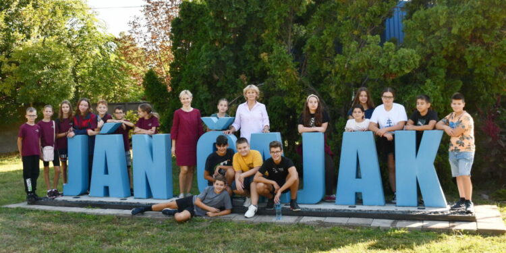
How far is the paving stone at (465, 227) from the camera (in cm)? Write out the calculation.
Endpoints: (450, 227), (477, 227)
Actual size ≈ 29.5 cm
Size in the image = 477 - 450 = 27 px
Focal length ≈ 450 px
Depth = focal length × actual size / size in the image = 450 × 29.5 / 27 = 491.7 cm
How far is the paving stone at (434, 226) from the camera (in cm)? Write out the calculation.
Endpoints: (422, 226), (449, 226)
Actual size ≈ 30.8 cm
Size in the image = 449 - 422 = 27 px
Depth = focal length × actual size / size in the image = 450 × 30.8 / 27 = 513.3 cm
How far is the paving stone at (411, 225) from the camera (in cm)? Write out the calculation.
Endpoints: (395, 224), (422, 225)
Actual size ≈ 30.3 cm
Size in the image = √((422 - 395)² + (225 - 224)²) = 27 px
Depth = focal length × actual size / size in the image = 450 × 30.3 / 27 = 505.0 cm
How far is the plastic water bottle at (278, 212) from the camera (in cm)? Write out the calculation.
Endpoints: (278, 203), (278, 220)
Actual size ≈ 22.0 cm
Size in the image = 220 - 203 = 17 px
Depth = focal length × actual size / size in the image = 450 × 22.0 / 17 = 582.4 cm
